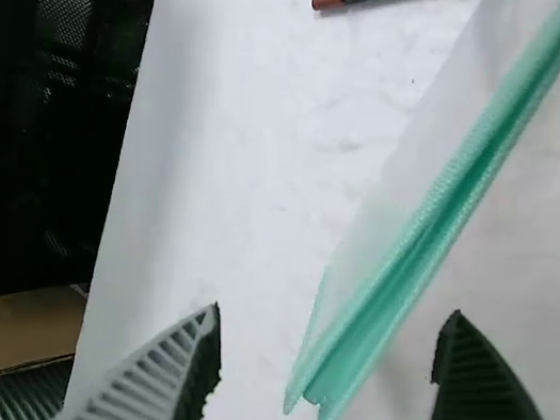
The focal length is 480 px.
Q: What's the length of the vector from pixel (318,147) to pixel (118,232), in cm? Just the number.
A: 25.5
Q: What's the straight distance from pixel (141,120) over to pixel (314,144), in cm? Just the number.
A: 21.5
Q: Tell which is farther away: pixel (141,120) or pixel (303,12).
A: pixel (141,120)
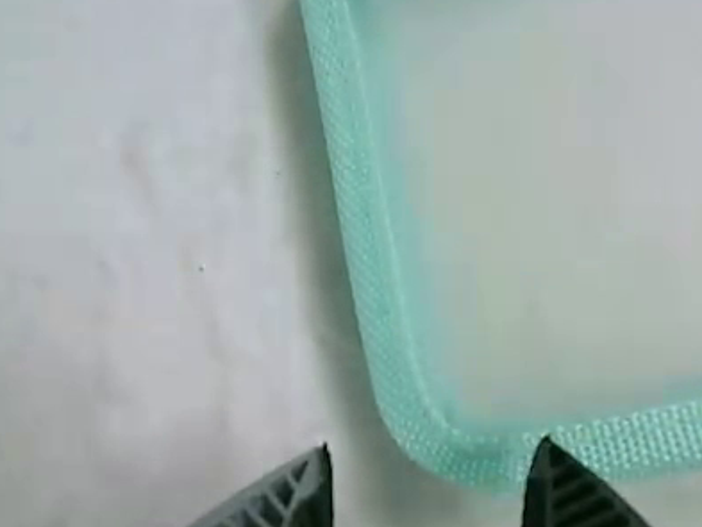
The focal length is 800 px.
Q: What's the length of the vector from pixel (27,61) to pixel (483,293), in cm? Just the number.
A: 12.7
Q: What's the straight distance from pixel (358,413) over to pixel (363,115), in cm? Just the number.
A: 6.2
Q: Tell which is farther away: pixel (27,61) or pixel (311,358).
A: pixel (27,61)
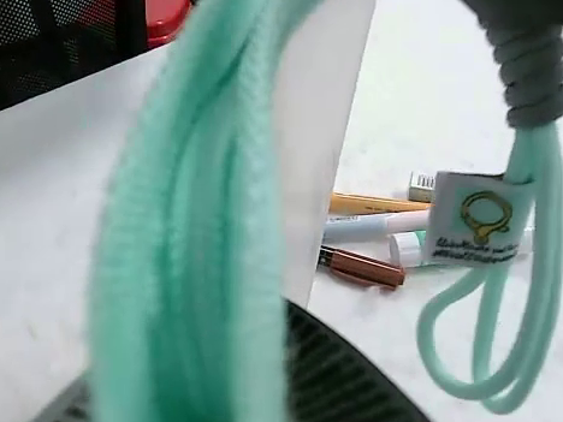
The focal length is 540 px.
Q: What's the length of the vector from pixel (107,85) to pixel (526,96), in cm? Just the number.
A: 40.7
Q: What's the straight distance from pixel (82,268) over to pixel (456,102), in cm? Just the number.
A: 30.1
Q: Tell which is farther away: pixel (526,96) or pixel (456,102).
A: pixel (456,102)
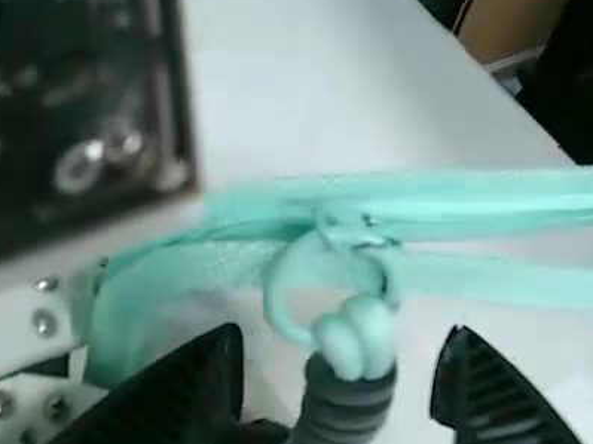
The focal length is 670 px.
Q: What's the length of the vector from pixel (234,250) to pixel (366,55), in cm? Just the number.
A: 38.9
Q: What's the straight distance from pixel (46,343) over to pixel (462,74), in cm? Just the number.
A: 44.6
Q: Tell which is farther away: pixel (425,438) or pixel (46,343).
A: pixel (425,438)
